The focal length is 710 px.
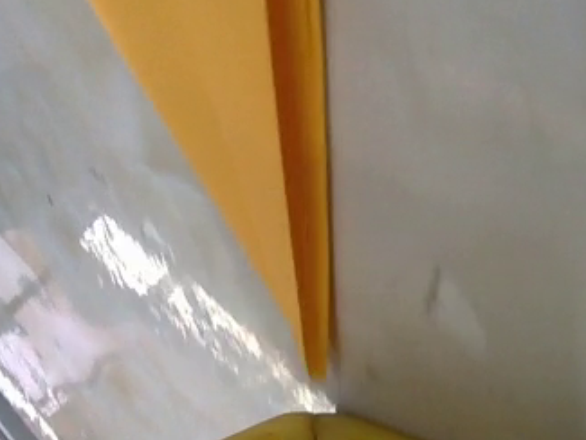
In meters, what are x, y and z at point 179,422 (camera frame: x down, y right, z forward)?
(0.037, -0.021, 0.132)

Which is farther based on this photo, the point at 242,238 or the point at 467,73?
the point at 242,238

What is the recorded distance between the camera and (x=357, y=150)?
6.9cm

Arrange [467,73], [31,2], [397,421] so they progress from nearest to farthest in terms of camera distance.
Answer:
[467,73] < [397,421] < [31,2]

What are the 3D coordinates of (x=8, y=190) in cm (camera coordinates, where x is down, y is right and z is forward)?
(-0.6, -6.0, 15.0)

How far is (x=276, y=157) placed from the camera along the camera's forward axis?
0.249 ft

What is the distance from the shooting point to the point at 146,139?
0.099 metres

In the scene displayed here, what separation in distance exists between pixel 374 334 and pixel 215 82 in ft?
0.109

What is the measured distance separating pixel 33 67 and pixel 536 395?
0.305ft

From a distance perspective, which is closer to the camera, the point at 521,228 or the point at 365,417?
the point at 521,228

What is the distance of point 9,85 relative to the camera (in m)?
0.127

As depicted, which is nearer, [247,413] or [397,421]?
[397,421]

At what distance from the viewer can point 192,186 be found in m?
0.095

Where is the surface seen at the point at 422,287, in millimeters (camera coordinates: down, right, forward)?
(7, 13, 71)

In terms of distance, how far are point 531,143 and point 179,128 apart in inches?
1.90

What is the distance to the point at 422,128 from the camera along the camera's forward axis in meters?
0.062

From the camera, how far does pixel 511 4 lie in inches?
2.02

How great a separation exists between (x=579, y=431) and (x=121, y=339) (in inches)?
3.66

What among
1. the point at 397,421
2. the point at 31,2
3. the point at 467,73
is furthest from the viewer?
the point at 31,2

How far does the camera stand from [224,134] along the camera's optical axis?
0.270 ft

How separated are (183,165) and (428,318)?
1.57 inches

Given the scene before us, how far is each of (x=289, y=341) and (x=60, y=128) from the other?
0.056 m

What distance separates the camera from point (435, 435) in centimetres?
7.9
